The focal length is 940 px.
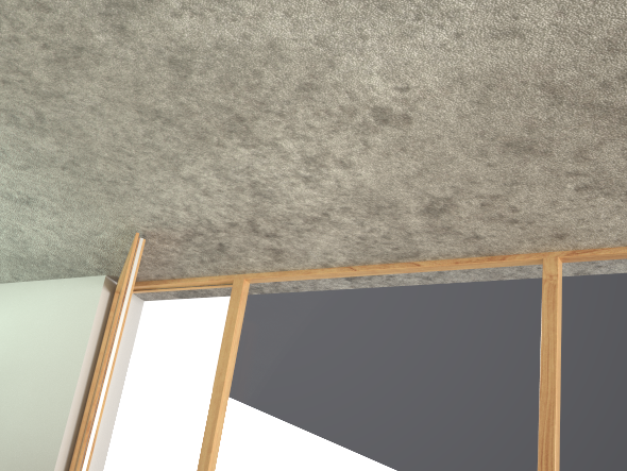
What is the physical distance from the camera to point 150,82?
13.1ft

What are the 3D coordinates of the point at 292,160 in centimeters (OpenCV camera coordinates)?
(-10, -36, 443)

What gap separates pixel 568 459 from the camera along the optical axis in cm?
446

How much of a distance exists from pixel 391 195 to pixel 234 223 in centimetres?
99

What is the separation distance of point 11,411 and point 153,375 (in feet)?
53.2

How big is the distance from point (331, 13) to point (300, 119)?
76 cm

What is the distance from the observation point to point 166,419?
22019 mm

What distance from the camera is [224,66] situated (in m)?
3.82

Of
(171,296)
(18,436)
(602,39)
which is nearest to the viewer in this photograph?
(602,39)

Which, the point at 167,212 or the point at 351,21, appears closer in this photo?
the point at 351,21

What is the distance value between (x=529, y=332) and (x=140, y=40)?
2.42 meters

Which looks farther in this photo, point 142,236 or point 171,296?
point 171,296

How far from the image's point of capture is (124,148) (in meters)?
4.56

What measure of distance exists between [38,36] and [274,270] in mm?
2321

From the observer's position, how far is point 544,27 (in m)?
3.34

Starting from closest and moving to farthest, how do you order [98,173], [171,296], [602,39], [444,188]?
[602,39]
[444,188]
[98,173]
[171,296]

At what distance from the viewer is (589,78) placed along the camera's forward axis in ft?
11.7

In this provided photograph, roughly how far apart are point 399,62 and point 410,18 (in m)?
0.27

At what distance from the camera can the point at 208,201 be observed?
4958 mm

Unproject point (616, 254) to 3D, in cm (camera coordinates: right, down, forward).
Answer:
(148, 9, 477)

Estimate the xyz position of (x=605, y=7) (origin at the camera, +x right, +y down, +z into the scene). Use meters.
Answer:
(0.98, -0.77, 3.21)

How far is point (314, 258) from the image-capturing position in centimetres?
543

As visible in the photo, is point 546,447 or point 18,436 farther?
point 18,436
